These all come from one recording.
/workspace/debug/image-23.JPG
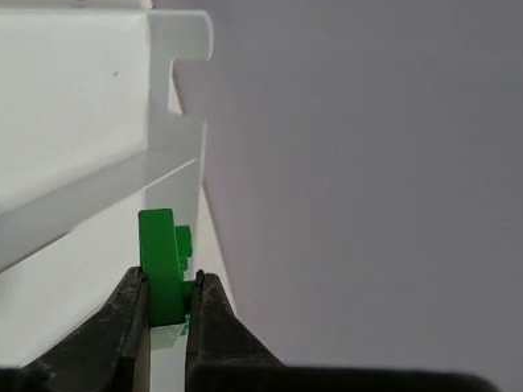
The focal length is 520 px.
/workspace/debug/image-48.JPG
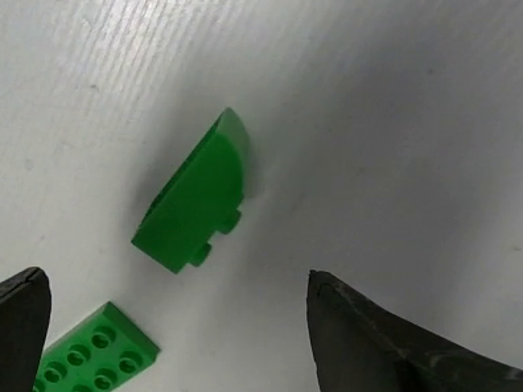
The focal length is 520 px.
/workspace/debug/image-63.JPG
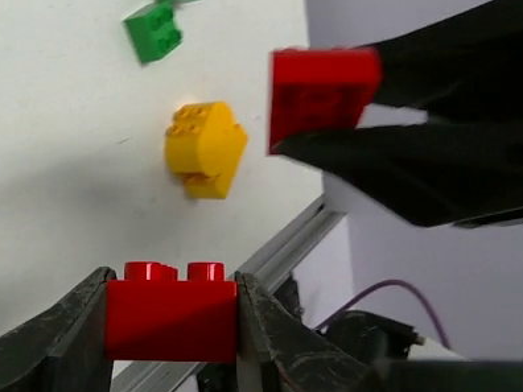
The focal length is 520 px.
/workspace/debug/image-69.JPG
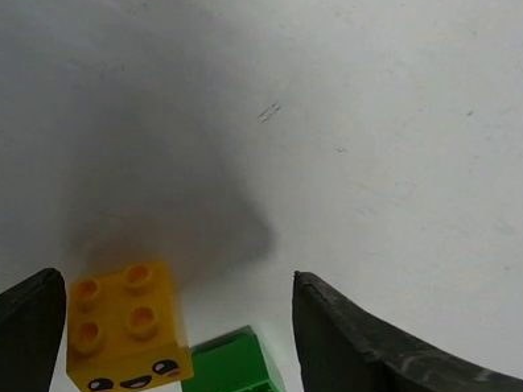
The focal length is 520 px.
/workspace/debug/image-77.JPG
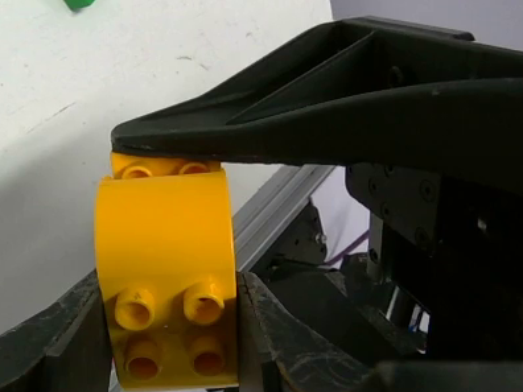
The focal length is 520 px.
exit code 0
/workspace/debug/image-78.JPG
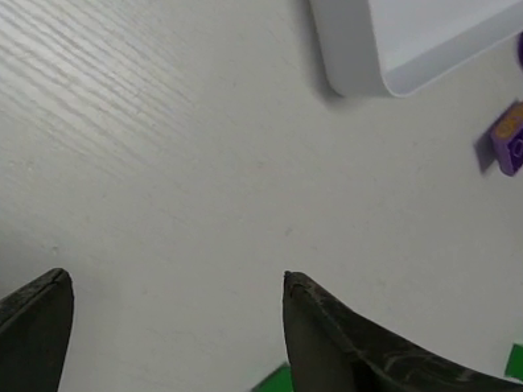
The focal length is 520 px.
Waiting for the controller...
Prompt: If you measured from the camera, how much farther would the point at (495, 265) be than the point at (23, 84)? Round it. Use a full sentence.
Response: Compared with the point at (23, 84), the point at (495, 265) is farther from the lens by 26 centimeters.

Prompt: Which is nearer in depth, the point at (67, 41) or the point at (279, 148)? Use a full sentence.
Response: Weighing the point at (67, 41) against the point at (279, 148) for camera distance, the nearer is the point at (67, 41).

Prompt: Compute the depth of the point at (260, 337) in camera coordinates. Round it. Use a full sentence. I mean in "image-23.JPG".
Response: The camera sees the point at (260, 337) at a depth of 68 centimeters.

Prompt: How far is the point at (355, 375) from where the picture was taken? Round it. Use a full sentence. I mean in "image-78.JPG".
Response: In camera coordinates, the point at (355, 375) has a depth of 8 centimeters.

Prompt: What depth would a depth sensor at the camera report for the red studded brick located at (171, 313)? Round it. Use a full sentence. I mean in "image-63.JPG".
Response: The red studded brick located at (171, 313) sits 13 centimeters from the camera.

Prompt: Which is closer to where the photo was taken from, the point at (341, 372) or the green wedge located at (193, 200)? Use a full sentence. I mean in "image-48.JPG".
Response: Looking at the point at (341, 372) and the green wedge located at (193, 200), what sits nearer the lens is the point at (341, 372).

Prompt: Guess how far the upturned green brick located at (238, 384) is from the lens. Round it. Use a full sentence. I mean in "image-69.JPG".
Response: The camera sees the upturned green brick located at (238, 384) at a depth of 17 centimeters.

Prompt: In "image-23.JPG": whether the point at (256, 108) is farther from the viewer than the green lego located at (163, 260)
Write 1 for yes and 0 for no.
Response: 1

